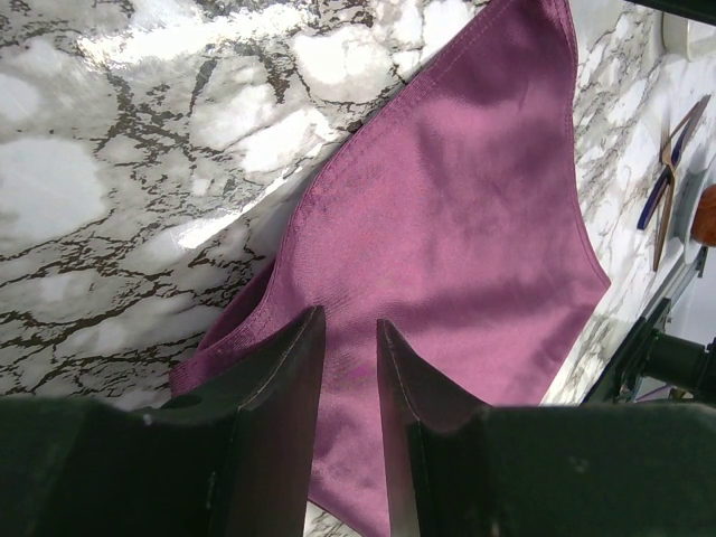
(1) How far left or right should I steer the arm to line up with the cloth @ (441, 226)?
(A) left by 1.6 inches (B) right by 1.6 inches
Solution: (B)
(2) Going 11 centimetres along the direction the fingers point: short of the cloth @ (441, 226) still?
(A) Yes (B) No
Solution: (B)
